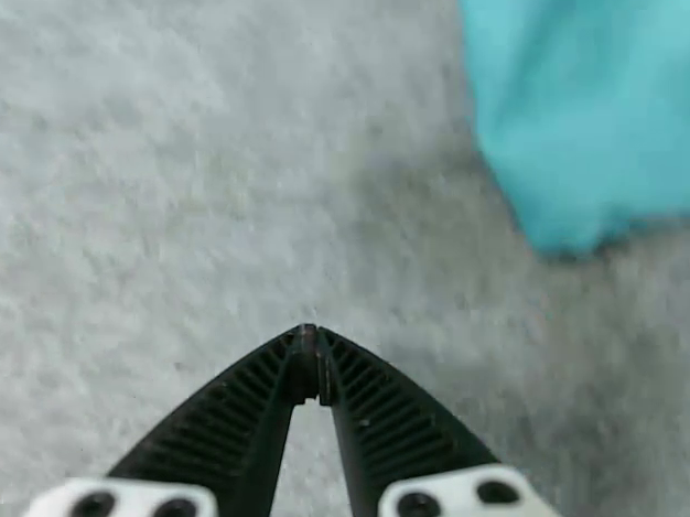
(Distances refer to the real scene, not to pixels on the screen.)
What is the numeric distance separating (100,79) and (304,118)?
0.205 ft

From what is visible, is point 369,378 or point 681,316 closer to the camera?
point 369,378

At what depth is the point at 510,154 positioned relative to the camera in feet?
0.479

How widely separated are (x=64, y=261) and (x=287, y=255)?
0.227 ft

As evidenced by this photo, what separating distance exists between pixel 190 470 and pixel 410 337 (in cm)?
9.2

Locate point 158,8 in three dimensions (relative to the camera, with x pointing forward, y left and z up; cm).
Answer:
(14.9, 5.6, 7.5)

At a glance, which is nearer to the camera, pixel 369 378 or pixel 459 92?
pixel 369 378

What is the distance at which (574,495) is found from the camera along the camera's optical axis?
0.170 m

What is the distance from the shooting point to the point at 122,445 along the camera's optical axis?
0.163m

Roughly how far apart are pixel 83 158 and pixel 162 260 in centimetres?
3.9

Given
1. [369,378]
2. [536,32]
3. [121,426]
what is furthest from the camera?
[121,426]

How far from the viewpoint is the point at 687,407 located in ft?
0.550

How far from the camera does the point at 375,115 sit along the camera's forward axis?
0.505 feet

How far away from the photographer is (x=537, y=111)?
0.471ft

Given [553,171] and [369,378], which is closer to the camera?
[369,378]

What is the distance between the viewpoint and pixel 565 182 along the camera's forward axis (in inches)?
5.74

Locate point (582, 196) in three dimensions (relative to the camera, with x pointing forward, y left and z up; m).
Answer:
(0.146, -0.068, 0.018)

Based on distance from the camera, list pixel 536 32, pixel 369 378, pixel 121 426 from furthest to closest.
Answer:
pixel 121 426, pixel 536 32, pixel 369 378

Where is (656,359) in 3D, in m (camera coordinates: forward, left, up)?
(0.166, -0.101, -0.033)

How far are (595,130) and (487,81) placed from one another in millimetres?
33

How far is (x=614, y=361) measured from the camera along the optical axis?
165 millimetres

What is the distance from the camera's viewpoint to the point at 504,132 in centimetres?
14.5

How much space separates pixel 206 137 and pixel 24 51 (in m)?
0.060
